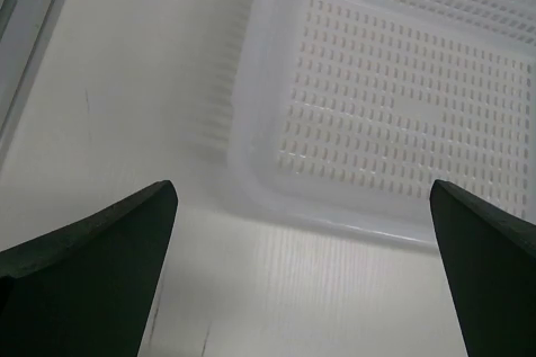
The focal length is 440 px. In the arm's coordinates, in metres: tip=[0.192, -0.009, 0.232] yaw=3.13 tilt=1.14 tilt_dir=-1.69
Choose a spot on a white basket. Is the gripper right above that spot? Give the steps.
White basket: pixel (425, 46)
Going straight down, the gripper lands at: (242, 222)
Gap right in the image ~ 0.177 m
Gap up in the image ~ 0.176 m
Image right, in the arm's axes = (cos(yaw), sin(yaw)) = (cos(3.13), sin(3.13)) = (-1.000, 0.012)
Image up, in the arm's axes = (-sin(yaw), cos(yaw)) = (-0.012, -1.000)
Move = gap right * image right + gap up * image up = 0.177 * (-1.000, 0.012) + 0.176 * (-0.012, -1.000) = (-0.179, -0.174) m
New position = tip + move = (0.192, -0.009) + (-0.179, -0.174) = (0.013, -0.183) m
Distance to move = sqrt((-0.179)**2 + (-0.174)**2) = 0.250 m
Lined up (within 0.02 m)? 0.250 >= 0.02, so no
